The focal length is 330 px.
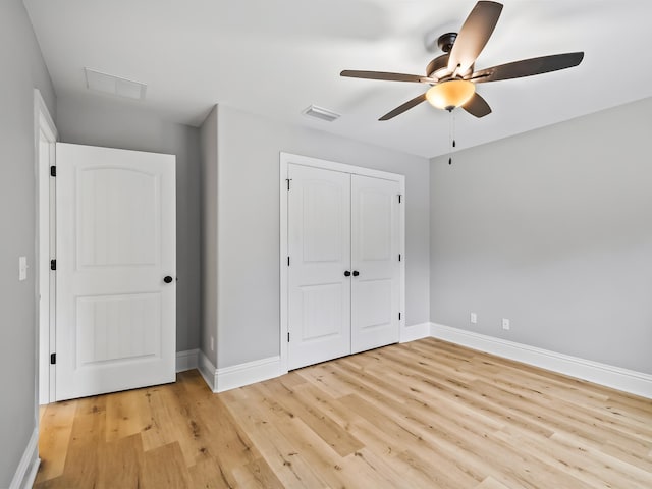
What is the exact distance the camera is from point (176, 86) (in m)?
2.56

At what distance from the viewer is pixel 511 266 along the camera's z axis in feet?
12.1

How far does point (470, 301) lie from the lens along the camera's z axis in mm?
4090

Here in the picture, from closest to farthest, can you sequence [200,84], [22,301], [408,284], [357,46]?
[22,301], [357,46], [200,84], [408,284]

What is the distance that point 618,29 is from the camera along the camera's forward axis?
1874 mm

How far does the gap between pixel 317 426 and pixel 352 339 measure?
60.3 inches

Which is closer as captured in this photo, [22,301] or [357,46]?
[22,301]

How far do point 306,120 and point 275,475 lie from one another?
2892 mm

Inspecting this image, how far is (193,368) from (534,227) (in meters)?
3.88

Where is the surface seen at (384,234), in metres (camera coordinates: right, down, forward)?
(0.74, -0.12, 4.09)

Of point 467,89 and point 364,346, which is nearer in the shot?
point 467,89

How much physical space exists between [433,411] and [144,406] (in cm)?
225

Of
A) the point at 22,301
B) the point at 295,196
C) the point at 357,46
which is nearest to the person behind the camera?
the point at 22,301

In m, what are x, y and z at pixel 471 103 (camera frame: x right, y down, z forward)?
(0.98, -0.95, 2.20)

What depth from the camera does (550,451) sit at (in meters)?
2.01

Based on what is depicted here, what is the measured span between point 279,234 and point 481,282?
254 centimetres

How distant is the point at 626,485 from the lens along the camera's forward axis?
1721mm

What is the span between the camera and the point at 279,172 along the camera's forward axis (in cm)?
322

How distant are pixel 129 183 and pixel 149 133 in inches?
23.5

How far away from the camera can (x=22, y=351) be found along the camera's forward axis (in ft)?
5.49

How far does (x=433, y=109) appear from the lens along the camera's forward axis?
297 centimetres

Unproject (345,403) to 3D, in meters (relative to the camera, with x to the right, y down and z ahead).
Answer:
(0.16, 1.28, 2.61)

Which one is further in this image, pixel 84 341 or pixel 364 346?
pixel 364 346
